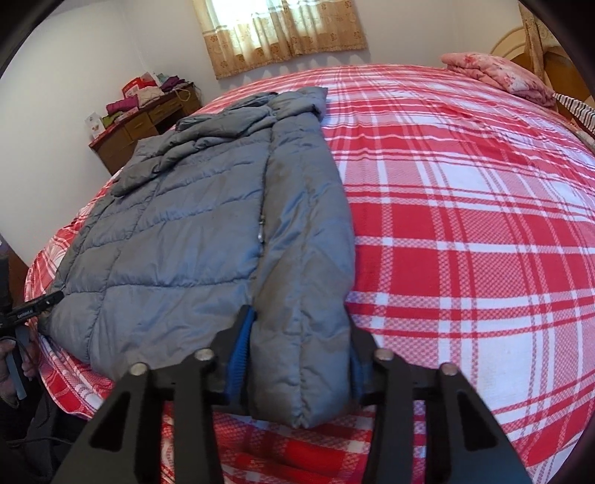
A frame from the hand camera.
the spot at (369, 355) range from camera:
76 millimeters
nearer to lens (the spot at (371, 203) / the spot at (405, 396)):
the spot at (405, 396)
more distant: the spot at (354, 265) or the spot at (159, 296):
the spot at (159, 296)
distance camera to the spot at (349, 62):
1584 millimeters
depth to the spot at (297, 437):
98 millimeters
